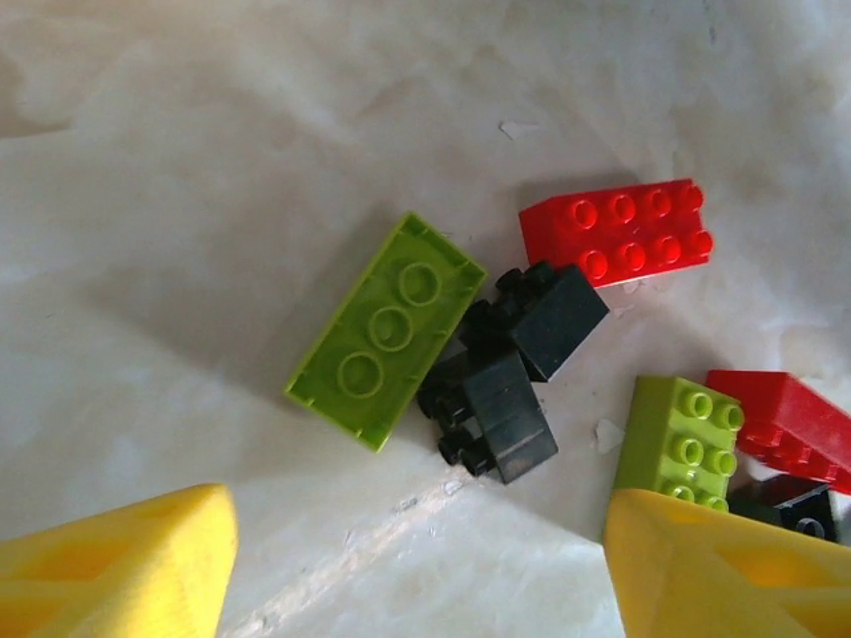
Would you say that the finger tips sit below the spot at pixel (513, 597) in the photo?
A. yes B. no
B

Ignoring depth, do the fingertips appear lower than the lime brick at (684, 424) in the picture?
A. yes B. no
A

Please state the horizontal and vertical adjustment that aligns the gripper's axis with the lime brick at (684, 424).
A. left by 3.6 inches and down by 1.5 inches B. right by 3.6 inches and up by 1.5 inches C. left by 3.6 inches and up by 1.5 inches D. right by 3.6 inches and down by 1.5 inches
D

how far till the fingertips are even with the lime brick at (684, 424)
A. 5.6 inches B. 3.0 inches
B

